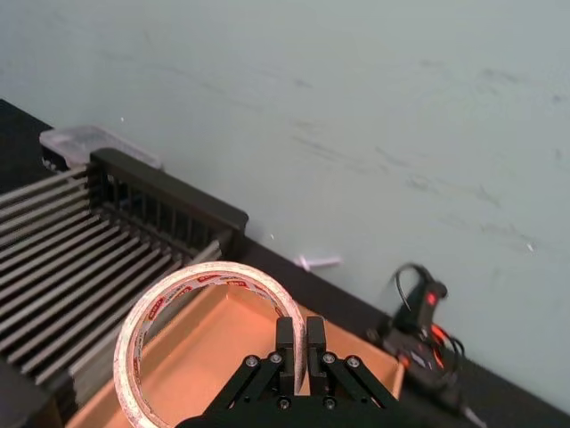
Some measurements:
From this vantage point, how far off is point (158, 266)? Report lengths in inches. A rough figure will do. Leave out the unit.
Answer:
16
How much distance separates the camera from point (526, 289)? Report lengths in inches. A rough figure will do. Leave out the unit.
Answer:
14
I'm checking: point (353, 89) further than 7 inches from the camera?
Answer:
Yes
Am I right that point (525, 185) is closer to the camera than point (145, 36), or not?
Answer:
Yes
Checking: how far is point (166, 391) from my camera right now? Report lengths in inches. A rough figure will do. Leave out the unit.
Answer:
12
Please determine how far apart point (166, 391) and point (525, 185) are. Report lengths in inches. A rough figure will do. Leave out the unit.
Answer:
15
How far is point (65, 112) from me, looking through this camera? Report lengths in inches. A rough figure will do. Leave out the unit.
Answer:
23
